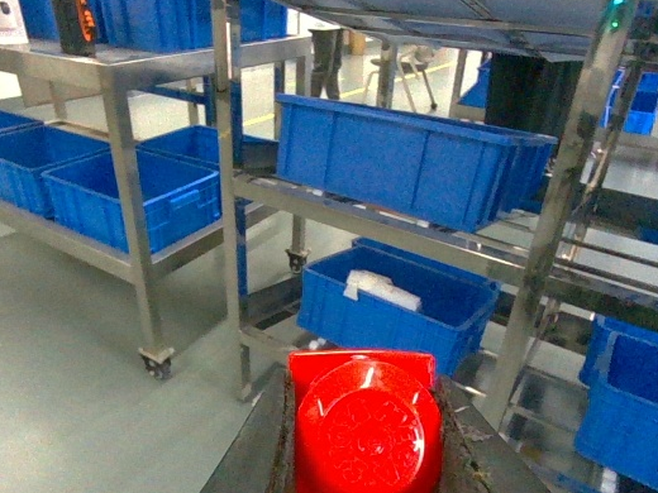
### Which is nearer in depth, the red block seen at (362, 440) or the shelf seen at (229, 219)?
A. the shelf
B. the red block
B.

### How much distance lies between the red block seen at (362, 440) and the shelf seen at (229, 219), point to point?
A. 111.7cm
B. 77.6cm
A.

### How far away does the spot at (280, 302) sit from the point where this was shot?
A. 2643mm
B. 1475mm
B.

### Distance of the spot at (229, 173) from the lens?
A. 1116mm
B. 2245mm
A.

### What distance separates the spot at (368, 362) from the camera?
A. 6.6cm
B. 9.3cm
B.

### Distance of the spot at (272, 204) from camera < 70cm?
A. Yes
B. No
B.

